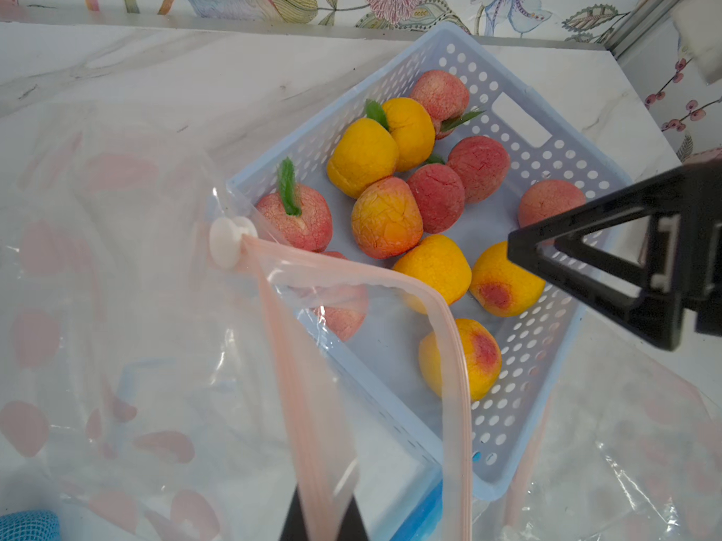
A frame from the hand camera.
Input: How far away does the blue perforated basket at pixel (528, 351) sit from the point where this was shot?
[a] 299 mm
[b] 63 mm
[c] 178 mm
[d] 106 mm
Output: a
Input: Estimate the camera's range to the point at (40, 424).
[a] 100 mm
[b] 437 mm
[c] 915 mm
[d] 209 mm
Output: d
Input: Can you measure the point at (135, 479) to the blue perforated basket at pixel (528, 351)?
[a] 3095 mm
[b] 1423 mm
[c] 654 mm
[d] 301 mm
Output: d
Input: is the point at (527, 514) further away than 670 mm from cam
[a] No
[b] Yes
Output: a
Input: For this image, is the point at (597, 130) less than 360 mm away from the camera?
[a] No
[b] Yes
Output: a
